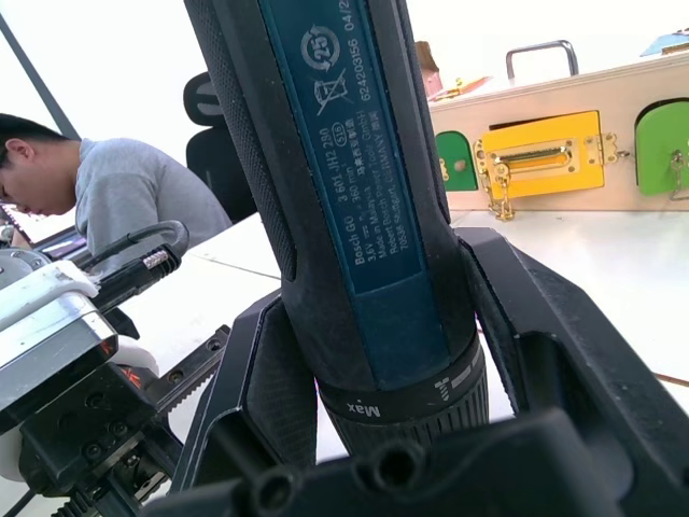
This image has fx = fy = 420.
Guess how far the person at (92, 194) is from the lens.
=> 85.8 centimetres from the camera.
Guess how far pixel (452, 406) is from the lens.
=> 8.1 centimetres from the camera.
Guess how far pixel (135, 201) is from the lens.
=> 86.5 centimetres from the camera.
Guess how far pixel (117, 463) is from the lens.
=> 12.0 centimetres from the camera.
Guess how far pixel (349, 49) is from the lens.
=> 5.9 centimetres from the camera.
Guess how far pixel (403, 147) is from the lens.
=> 6.4 centimetres from the camera.
